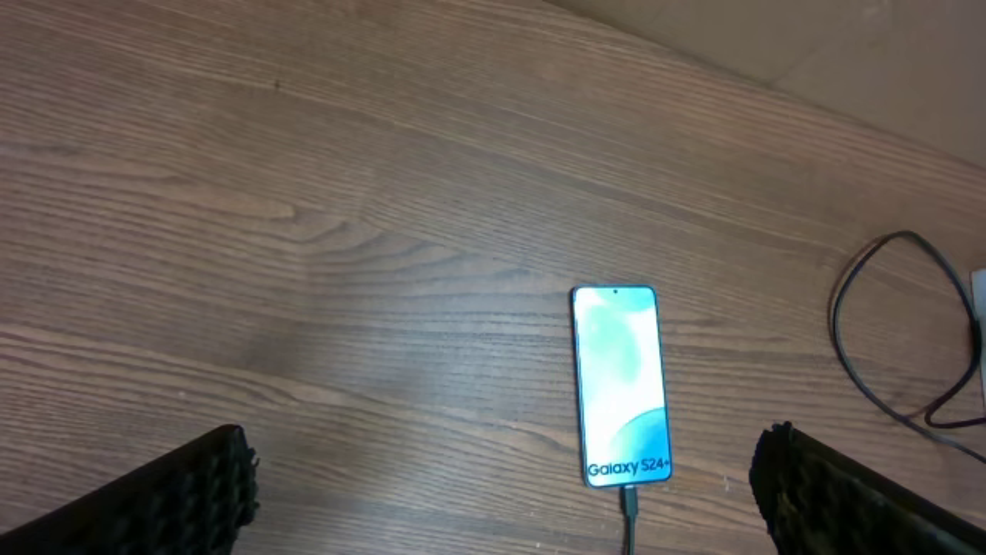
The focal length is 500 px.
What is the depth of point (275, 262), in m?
0.363
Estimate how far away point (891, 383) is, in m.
0.482
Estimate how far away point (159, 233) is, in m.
0.347
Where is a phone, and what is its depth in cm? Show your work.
Location: (613, 309)
Edge pixels: (614, 286), (629, 484)
Span in the image = sqrt((629 - 614)^2 + (484 - 286)^2) = 199 px
True span ≈ 15.7 cm
Distance from the camera = focal length * true span / span in the image = 500 * 15.7 / 199 = 39.4 cm
